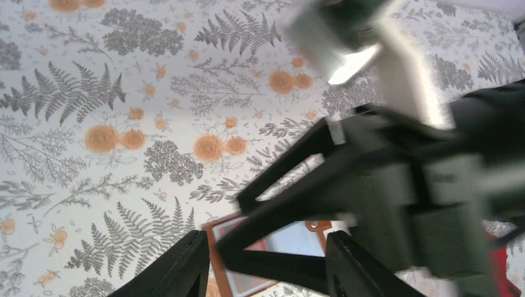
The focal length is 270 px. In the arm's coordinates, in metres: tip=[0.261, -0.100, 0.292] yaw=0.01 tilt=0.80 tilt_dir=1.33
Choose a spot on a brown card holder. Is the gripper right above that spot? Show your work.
Brown card holder: pixel (221, 278)
Going straight down, the gripper lands at: (255, 244)
Gap right in the picture ≈ 0.008 m, after correcting for the viewing angle (in raw pixels, the point is left of the landing spot)
Gap up in the picture ≈ -0.044 m
Picture right, in the arm's axes = (cos(yaw), sin(yaw)) = (cos(0.01), sin(0.01)) = (1.000, 0.010)
Picture up, in the arm's axes = (-sin(yaw), cos(yaw)) = (-0.010, 1.000)
Move = gap right × picture right + gap up × picture up = 0.008 × (1.000, 0.010) + (-0.044) × (-0.010, 1.000) = (0.008, -0.044) m
Goal = tip + move = (0.261, -0.100) + (0.008, -0.044) = (0.269, -0.144) m
Length of the move = √(0.008² + (-0.044)²) = 0.045 m
Lined up (within 0.02 m)? 0.045 ≥ 0.02, so no
